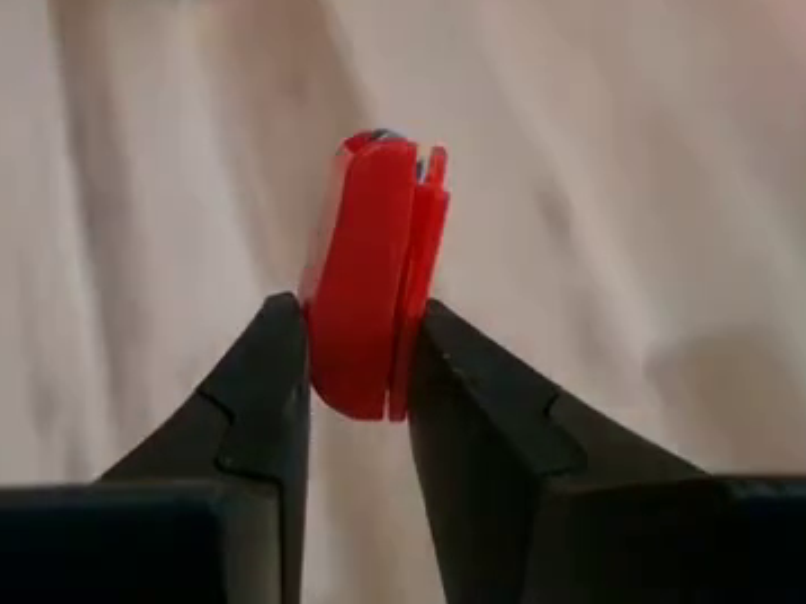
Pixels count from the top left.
[request] Would the small red stapler at x=374, y=255 make it through a 3.4 centimetres-wide passage?
[reply] Yes.
[request] Depth to the small red stapler at x=374, y=255, please. Give it in centimeters. Just the number.
[reply] 9.7
[request] What's your best estimate of how long the small red stapler at x=374, y=255 is, in centimeters? Just the number.
[reply] 3.9
